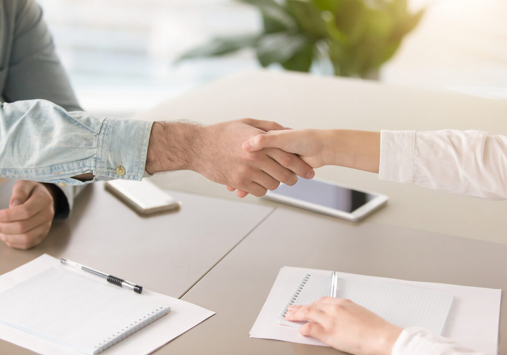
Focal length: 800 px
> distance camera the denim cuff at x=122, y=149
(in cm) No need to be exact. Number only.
127
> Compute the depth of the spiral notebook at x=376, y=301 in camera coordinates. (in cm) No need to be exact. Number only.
111
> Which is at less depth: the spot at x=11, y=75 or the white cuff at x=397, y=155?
white cuff at x=397, y=155
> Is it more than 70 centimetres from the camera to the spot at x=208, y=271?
yes
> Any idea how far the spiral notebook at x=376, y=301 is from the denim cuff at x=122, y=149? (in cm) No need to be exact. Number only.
47
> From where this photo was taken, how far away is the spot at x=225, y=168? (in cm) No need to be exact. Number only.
134
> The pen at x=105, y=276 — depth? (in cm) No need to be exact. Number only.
117
